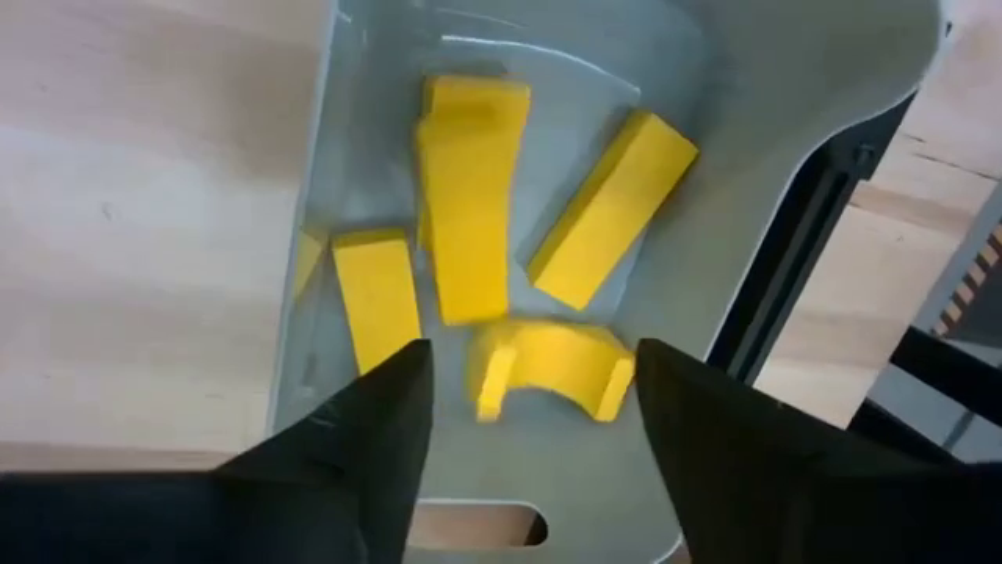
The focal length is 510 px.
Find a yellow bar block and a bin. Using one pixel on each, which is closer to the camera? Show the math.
Yellow bar block: pixel (645, 162), depth ≈ 18.8 cm
Bin: pixel (760, 72), depth ≈ 16.8 cm
Depths: 16.8 < 18.8
Closer: bin
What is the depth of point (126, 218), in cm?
16.8
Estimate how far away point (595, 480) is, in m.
0.206
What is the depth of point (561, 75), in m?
0.184
